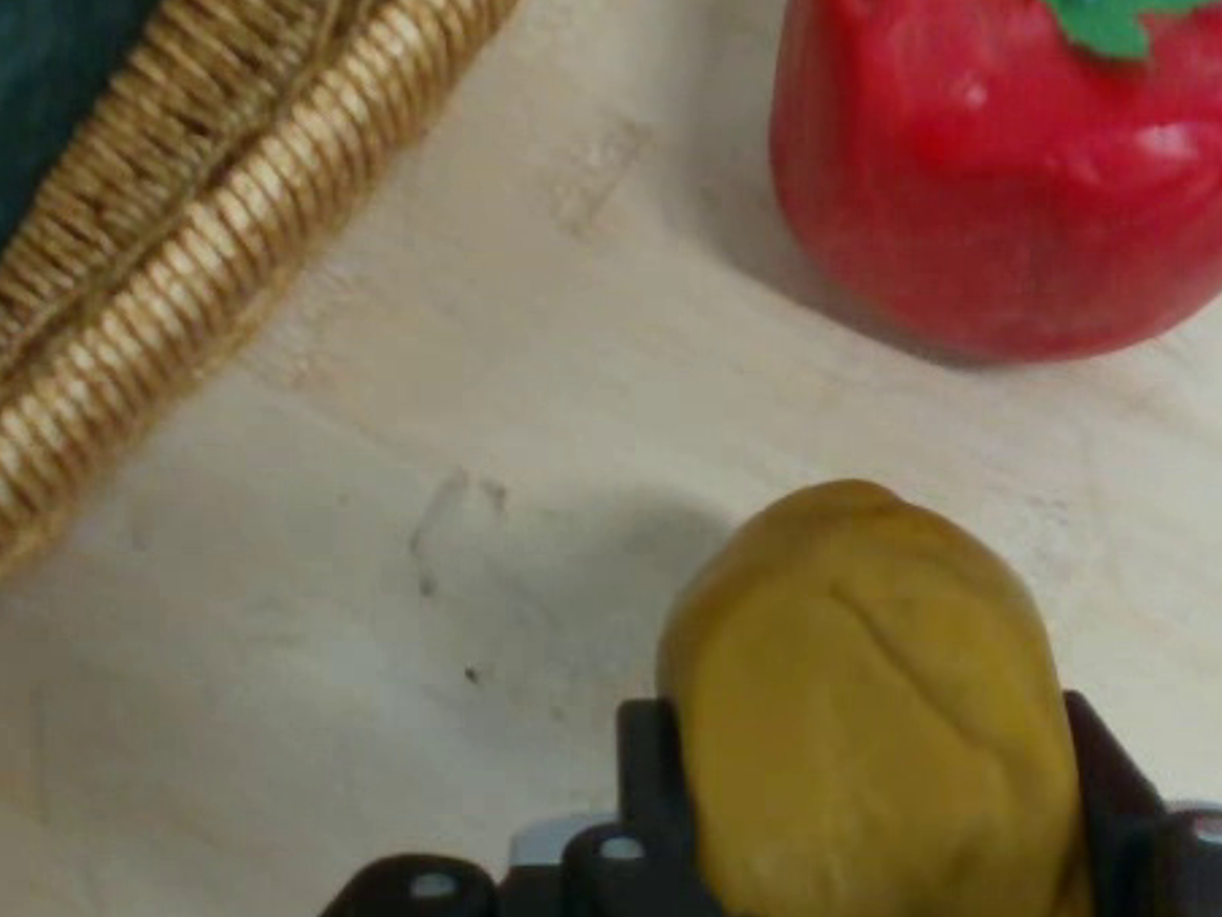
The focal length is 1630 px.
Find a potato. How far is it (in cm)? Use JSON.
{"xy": [885, 761], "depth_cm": 16.8}
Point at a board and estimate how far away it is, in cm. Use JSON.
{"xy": [269, 842], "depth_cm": 25.2}
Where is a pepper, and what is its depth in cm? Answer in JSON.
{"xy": [1050, 139], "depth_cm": 21.6}
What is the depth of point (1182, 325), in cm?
27.2
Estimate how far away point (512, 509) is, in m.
0.264
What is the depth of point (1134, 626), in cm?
26.2
